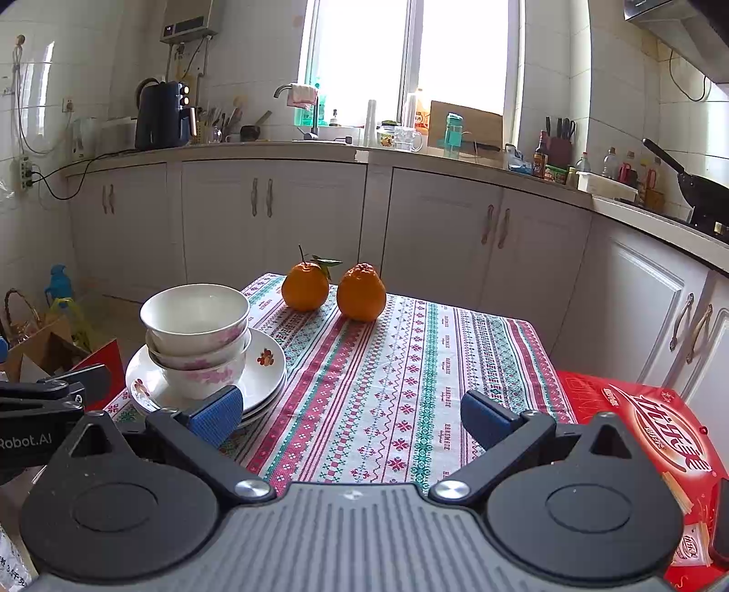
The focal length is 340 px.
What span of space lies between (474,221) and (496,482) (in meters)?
1.15

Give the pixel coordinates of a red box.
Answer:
[647,437]

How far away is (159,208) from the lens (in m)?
1.24

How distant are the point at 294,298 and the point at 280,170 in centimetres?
75.6

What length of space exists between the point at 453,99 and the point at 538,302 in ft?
3.51

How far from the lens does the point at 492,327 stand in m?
0.59

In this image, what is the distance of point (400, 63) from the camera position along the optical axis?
1.37 m

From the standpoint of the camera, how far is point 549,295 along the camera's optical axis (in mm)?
1142

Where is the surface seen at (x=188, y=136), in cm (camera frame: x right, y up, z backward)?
(-70.9, 76.1, -119.8)

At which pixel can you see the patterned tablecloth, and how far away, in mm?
(387,364), 459 mm

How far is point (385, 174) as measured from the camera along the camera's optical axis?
3.511 ft

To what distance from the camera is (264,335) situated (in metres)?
0.40

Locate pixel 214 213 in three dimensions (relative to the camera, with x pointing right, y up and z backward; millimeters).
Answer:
(-540, 389, -1216)

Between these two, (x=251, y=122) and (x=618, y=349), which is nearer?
(x=618, y=349)

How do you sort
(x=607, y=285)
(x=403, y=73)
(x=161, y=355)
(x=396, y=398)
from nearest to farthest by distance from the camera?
(x=161, y=355) → (x=396, y=398) → (x=607, y=285) → (x=403, y=73)

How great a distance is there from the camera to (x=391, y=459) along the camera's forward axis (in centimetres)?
31.1

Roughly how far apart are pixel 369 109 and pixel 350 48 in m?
0.44

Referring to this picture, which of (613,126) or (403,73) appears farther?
(403,73)

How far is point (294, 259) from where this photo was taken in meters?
1.25

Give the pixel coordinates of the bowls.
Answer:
(197,333)
